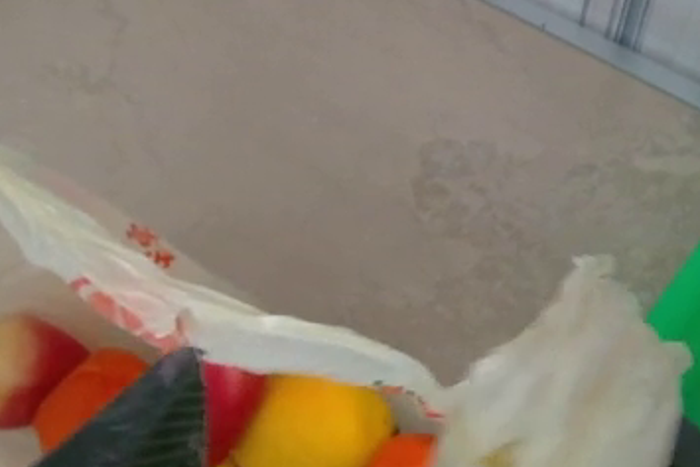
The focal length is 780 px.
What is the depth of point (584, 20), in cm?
64.3
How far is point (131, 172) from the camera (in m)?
0.564
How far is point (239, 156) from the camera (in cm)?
56.5
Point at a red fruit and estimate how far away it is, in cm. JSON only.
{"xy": [16, 359], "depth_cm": 41.4}
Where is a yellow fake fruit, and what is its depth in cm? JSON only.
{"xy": [314, 434], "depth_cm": 38.9}
